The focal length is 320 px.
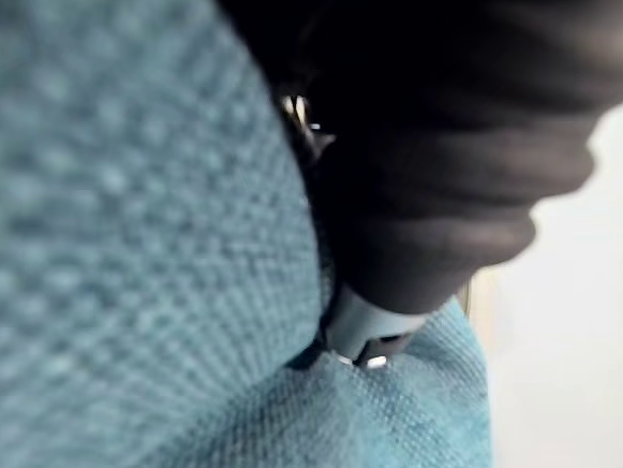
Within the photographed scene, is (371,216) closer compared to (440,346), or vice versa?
(371,216)

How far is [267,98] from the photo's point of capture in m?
0.06

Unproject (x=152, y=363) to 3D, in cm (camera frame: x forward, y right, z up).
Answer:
(4.7, -2.4, -1.9)

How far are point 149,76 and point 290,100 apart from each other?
0.118 ft

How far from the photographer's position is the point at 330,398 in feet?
0.24

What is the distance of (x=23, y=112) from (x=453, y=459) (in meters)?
0.12

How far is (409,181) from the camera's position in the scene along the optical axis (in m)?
0.06

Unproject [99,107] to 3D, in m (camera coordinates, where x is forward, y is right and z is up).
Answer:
(0.040, -0.026, 0.015)

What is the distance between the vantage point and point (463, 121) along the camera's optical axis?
0.05 metres

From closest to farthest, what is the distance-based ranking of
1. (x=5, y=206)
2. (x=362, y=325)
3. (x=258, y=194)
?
(x=5, y=206)
(x=258, y=194)
(x=362, y=325)

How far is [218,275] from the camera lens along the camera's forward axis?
0.05 m

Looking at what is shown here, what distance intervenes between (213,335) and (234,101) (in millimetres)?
38

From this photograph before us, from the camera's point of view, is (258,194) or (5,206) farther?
(258,194)

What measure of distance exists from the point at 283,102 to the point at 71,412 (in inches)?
2.44

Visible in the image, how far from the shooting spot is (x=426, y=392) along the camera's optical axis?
0.09 metres

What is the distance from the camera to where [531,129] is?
49 millimetres

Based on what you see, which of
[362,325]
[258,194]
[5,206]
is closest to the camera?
[5,206]

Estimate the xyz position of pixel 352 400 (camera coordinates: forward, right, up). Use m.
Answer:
(0.080, 0.010, -0.042)

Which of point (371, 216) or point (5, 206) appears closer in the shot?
point (5, 206)

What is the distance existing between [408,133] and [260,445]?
0.06m

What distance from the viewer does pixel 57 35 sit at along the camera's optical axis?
0.118ft

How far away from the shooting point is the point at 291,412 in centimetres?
6.6

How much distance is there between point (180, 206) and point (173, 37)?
0.02 meters
